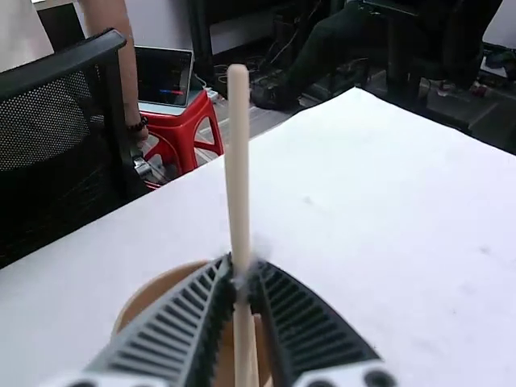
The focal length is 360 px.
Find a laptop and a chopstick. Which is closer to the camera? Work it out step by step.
Laptop: pixel (165, 76), depth ≈ 126.8 cm
Chopstick: pixel (238, 161), depth ≈ 12.4 cm
Comparison: 12.4 < 126.8
Closer to the camera: chopstick
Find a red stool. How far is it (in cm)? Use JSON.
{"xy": [181, 133], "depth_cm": 125.2}
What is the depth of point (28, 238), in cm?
56.0
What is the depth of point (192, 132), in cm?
130.5
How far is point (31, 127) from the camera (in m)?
0.484
